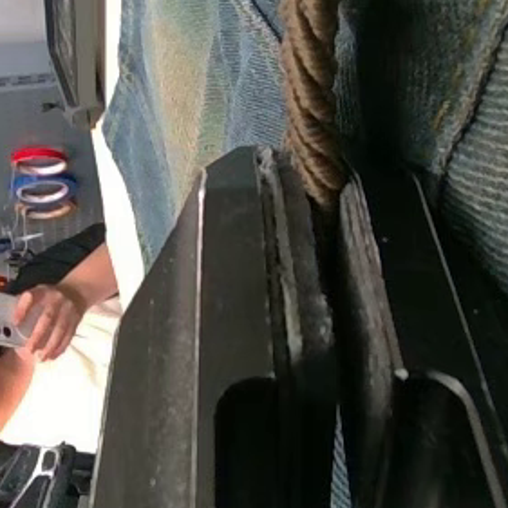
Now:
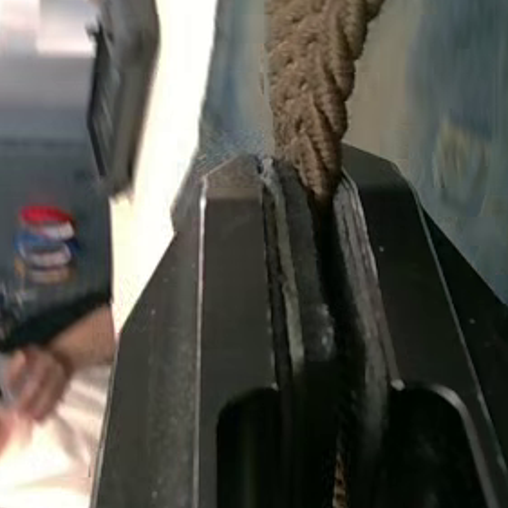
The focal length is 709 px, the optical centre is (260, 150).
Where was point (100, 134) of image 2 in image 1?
[63, 60]
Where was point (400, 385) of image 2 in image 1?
on the gripper
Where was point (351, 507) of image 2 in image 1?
on the gripper
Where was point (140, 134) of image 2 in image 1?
[104, 55]
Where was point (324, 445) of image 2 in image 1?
on the gripper
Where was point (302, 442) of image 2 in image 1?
on the gripper
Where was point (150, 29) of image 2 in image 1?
out of view
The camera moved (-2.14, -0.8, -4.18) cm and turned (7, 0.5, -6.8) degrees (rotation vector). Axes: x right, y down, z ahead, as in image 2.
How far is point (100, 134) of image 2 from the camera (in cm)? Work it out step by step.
In image 1: (63, 60)
Lens distortion: small
With the camera's turn undone = (63, 60) rotated by (-7, -0.5, 6.8) degrees = (65, 124)
Parallax in x = 65 − 100 = -35 px
Pixels from centre = 65 − 260 = -195 px
Depth = (focal length × move right − pixels from centre × move ahead) / parallax = (709 × (-2.14) − (-195) × (-4.18)) / (-35) = (-1517.26 − 815.1) / (-35) = -2332.36 / (-35) = 66.6 cm
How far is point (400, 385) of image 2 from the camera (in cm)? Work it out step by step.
In image 1: it moves with the camera, so can't triangulate
Depth by eye ≈ 5.6 cm
